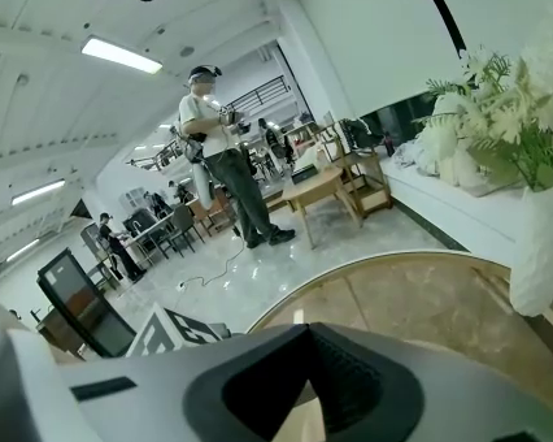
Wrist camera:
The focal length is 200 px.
Compute the depth of the surface at (409, 239) in camera coordinates.
Answer: Judging by eye, the surface at (409, 239) is 101 centimetres from the camera.
The surface at (281, 295) — depth?
Answer: From where the picture was taken, the surface at (281, 295) is about 124 centimetres away.
Say how far the surface at (409, 239) is from the surface at (314, 46).
Answer: The straight-line distance between the surface at (409, 239) and the surface at (314, 46) is 227 centimetres.
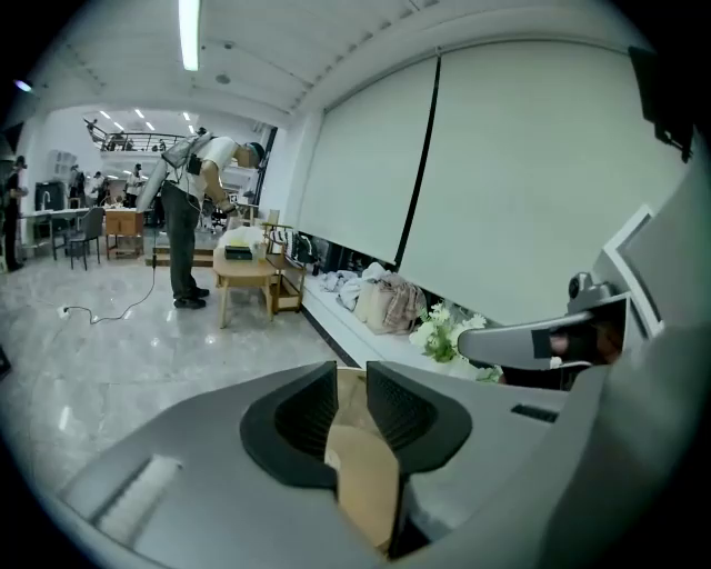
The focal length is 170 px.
Compute the depth of the surface at (296, 290) in camera coordinates.
Answer: Judging by eye, the surface at (296, 290) is 175 centimetres from the camera.
The surface at (342, 392) — depth?
Answer: From where the picture was taken, the surface at (342, 392) is about 53 centimetres away.
Say how far the surface at (364, 316) is from the surface at (296, 290).
Answer: The straight-line distance between the surface at (364, 316) and the surface at (296, 290) is 106 centimetres.
